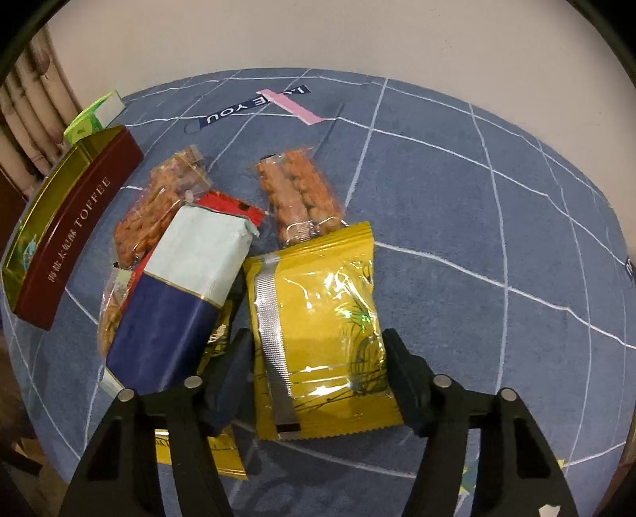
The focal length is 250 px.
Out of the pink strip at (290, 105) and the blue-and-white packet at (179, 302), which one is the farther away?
the pink strip
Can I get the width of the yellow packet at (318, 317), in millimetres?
approximately 57 millimetres
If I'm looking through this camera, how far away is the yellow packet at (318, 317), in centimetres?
approximately 10.7 centimetres
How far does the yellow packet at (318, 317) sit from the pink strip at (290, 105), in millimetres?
approximately 240 millimetres
